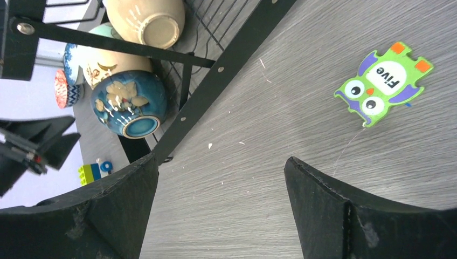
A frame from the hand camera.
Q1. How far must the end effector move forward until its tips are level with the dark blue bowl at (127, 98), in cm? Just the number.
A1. 17.7

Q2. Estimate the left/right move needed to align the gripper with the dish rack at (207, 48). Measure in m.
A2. left 0.025

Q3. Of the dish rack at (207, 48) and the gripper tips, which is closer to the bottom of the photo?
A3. The gripper tips

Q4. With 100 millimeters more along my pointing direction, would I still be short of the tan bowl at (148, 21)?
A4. Yes

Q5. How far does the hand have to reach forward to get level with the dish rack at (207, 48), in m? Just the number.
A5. 0.250

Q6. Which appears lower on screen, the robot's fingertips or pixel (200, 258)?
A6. Pixel (200, 258)

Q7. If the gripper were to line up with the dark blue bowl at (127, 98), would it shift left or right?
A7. left

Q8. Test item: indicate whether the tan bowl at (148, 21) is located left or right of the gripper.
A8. left

